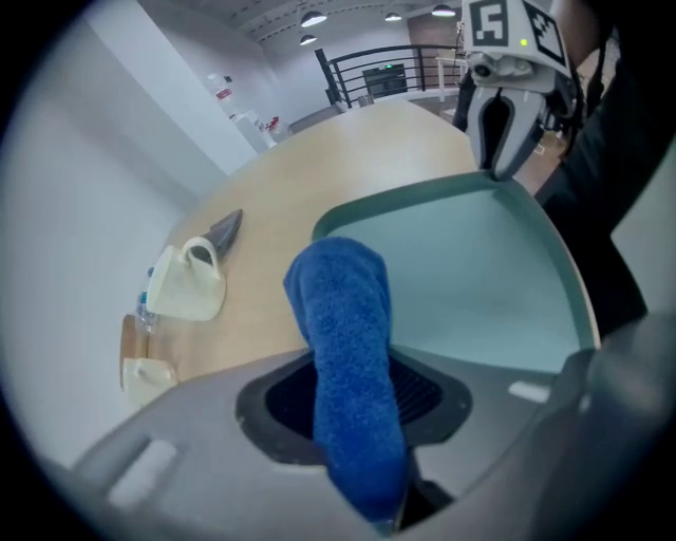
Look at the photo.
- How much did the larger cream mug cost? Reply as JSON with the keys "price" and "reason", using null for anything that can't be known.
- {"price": null, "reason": "The photo doesn't show what the mug cost."}
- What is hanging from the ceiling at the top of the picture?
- Dome-shaped lamps
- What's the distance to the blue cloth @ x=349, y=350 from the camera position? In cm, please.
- 7.0 cm
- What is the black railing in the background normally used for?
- It is normally used as a barrier to keep people from falling or crossing an edge.
